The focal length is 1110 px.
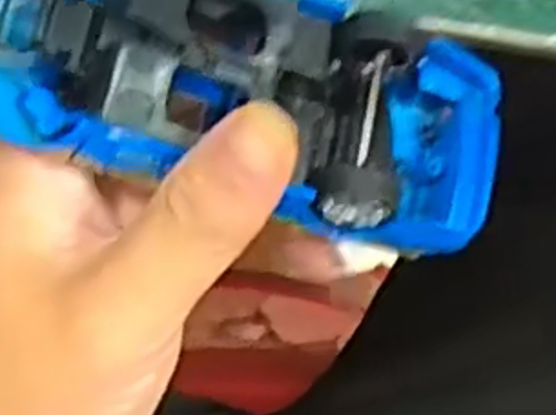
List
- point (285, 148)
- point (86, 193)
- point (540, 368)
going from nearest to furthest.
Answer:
point (285, 148) < point (86, 193) < point (540, 368)

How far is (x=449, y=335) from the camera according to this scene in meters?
0.50

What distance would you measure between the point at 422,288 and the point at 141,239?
29.0 cm

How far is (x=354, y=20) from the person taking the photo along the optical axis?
26.4cm

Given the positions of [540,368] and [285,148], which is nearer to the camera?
[285,148]

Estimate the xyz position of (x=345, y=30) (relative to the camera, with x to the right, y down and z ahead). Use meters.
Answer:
(0.016, -0.042, 0.265)

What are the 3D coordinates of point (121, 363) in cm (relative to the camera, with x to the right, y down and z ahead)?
(-3.3, 3.3, 23.7)

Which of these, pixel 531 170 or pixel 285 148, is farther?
pixel 531 170

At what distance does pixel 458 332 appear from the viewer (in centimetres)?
49.6

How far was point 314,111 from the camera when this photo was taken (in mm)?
269

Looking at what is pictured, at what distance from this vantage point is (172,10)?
248mm

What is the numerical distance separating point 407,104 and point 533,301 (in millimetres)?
225

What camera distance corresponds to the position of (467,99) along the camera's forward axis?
0.28m

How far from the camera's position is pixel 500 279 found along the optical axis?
49.4cm

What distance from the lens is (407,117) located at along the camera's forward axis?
288mm

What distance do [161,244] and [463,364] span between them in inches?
11.45

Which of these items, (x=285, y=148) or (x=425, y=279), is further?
(x=425, y=279)

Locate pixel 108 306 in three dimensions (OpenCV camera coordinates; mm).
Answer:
(-36, 21, 232)

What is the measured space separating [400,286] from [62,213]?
27.9 cm

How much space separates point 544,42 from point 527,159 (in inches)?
6.95

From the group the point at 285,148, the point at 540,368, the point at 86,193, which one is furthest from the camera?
the point at 540,368

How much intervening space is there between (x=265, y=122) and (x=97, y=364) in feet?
0.21

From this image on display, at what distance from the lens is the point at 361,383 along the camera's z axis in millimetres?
499
